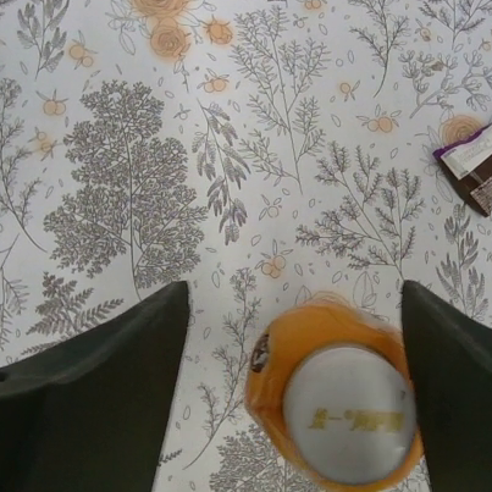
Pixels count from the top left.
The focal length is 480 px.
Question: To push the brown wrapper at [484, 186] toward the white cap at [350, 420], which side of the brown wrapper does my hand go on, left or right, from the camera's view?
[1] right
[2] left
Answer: [1]

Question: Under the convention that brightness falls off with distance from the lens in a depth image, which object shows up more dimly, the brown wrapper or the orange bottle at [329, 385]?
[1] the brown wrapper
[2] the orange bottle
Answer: [1]

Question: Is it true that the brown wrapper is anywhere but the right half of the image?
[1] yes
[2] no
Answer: [2]

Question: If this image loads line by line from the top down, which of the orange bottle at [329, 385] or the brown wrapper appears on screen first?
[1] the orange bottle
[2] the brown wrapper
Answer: [2]

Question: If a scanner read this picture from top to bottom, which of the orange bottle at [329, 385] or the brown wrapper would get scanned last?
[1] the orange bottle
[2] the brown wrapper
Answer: [1]

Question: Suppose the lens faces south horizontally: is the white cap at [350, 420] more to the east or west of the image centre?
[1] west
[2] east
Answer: [1]

